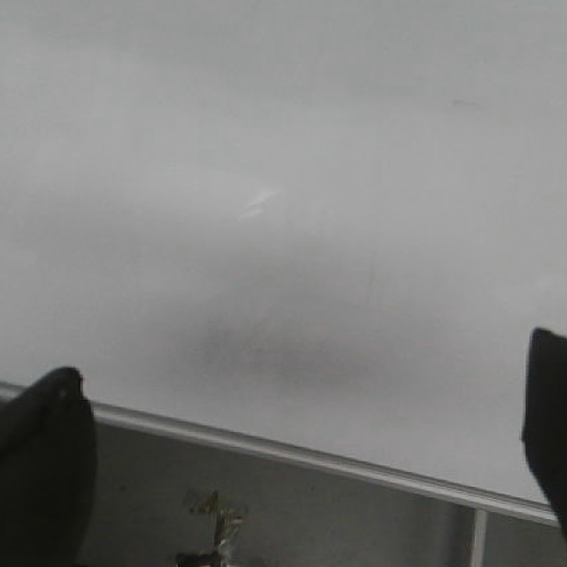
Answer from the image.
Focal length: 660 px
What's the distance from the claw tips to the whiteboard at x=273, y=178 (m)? about 0.189 meters
